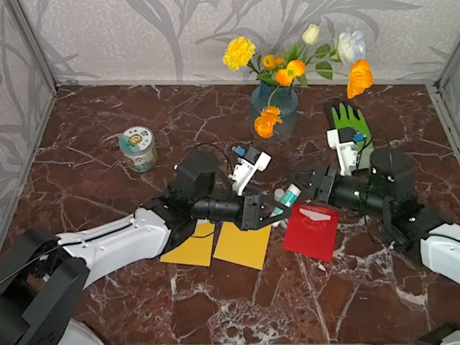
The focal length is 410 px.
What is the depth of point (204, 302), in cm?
83.6
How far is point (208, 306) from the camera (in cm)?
83.2
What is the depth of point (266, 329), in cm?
80.7
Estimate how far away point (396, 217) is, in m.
0.65
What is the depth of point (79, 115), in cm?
115.9
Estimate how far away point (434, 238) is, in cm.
58.0
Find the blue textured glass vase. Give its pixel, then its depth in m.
(284, 98), 1.014 m
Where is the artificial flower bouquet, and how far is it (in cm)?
(349, 57), 83.2 cm
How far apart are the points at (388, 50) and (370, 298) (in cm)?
69.3
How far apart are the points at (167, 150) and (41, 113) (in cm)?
43.4
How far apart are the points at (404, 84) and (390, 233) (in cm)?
71.8
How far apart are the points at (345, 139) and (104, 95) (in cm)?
75.1
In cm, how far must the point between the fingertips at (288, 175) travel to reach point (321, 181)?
9.6
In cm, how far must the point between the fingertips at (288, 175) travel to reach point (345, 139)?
12.7
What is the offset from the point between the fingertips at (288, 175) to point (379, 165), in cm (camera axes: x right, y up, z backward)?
12.0, 3.6, 15.4
